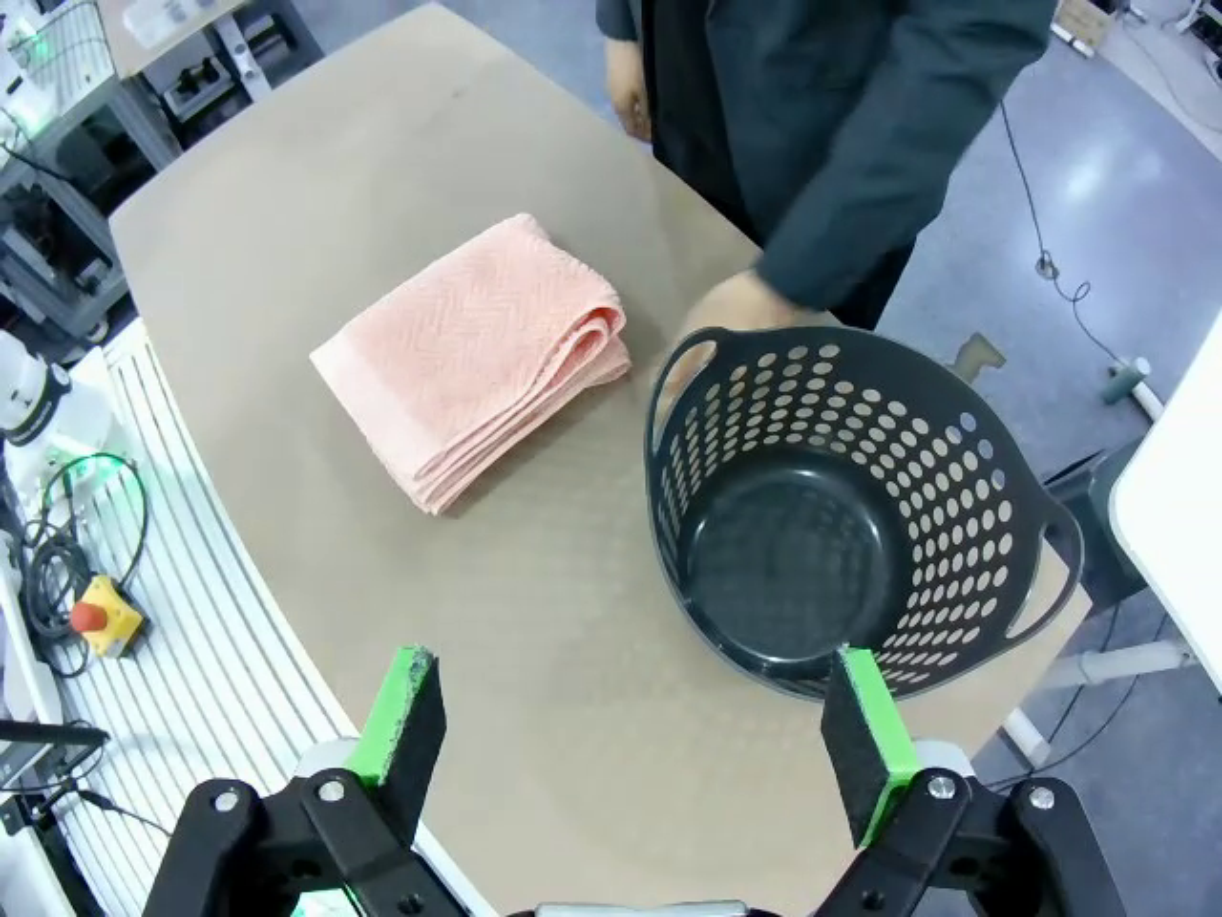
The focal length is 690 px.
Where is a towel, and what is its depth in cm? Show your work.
Position in the image: (474, 356)
Edges: (367, 438), (590, 268)
Apparent size = sqrt((590 - 367)**2 + (438 - 268)**2) = 280 px
Real size ~ 24.7 cm
Distance = focal length * real size / apparent size = 690 * 24.7 / 280 = 60.9 cm
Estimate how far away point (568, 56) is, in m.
2.04
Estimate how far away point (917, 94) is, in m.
0.42
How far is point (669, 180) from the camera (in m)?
0.72
